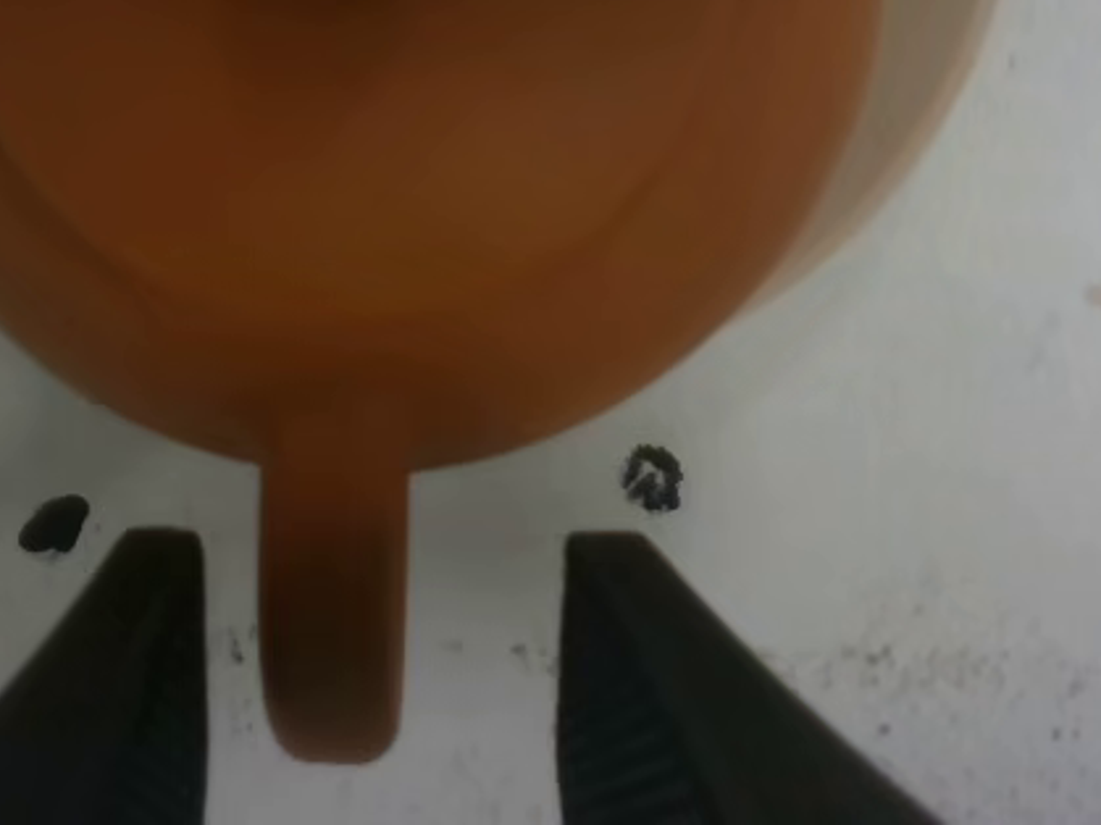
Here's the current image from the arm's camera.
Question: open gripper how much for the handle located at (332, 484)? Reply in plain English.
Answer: Side to side, the width of the handle located at (332, 484) is about 12 mm.

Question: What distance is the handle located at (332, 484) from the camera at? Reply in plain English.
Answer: The camera depth at the handle located at (332, 484) is 124 mm.

